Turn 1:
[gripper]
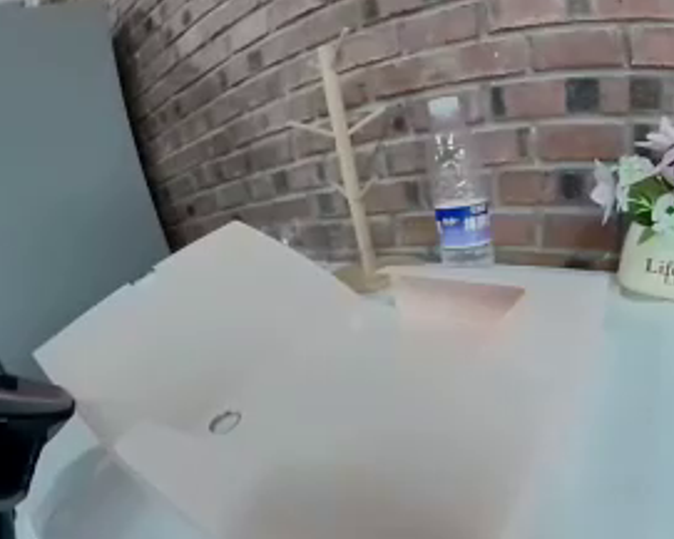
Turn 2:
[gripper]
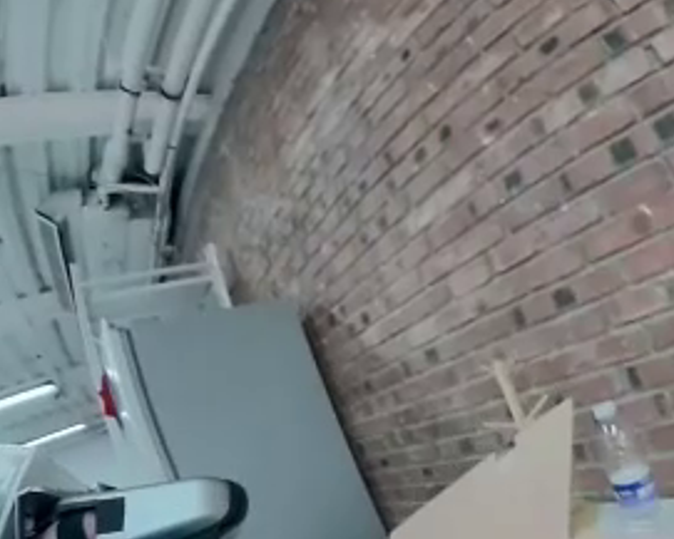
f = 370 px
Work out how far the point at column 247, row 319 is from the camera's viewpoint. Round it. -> 1.14 m.
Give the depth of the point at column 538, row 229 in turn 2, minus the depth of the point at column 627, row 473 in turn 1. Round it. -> 0.48 m.
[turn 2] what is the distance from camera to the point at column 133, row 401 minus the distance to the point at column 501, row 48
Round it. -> 0.20 m.
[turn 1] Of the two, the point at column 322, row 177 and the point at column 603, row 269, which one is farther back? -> The point at column 322, row 177.
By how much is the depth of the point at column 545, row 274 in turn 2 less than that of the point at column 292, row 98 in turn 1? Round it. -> 0.10 m.
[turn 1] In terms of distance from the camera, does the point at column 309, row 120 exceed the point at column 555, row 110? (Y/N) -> Y.
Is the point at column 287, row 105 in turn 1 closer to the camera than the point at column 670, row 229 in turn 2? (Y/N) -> N.
